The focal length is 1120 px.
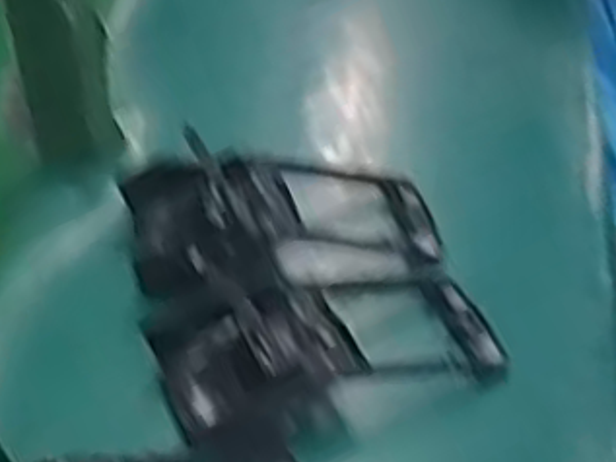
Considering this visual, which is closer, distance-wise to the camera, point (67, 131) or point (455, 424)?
point (455, 424)

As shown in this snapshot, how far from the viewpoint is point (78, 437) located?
0.562m

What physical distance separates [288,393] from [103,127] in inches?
8.84

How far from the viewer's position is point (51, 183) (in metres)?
0.682

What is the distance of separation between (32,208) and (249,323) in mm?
180

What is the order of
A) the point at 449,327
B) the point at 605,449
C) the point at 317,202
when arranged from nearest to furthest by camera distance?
the point at 605,449 < the point at 449,327 < the point at 317,202

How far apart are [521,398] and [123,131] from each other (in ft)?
0.991

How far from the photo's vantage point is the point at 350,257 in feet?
2.148

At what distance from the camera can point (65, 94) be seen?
2.151ft

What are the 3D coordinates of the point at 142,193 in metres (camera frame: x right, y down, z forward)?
(-0.098, -0.022, 0.667)

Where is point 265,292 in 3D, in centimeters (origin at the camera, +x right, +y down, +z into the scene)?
(-2.3, 3.2, 59.1)

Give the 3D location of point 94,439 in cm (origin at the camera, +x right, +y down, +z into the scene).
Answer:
(-10.8, 10.5, 55.9)

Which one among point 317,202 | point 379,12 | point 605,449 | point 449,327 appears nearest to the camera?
point 605,449

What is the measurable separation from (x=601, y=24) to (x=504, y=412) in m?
0.665

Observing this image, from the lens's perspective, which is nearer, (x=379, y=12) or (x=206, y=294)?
(x=206, y=294)

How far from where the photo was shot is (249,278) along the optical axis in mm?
594

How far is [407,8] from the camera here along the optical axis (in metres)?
0.983

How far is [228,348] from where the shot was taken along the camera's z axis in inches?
22.66

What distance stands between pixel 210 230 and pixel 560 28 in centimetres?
42.2

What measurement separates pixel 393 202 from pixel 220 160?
11.0 centimetres

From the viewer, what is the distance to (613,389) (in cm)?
59.3

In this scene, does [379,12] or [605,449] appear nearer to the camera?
[605,449]

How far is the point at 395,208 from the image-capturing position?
688 mm
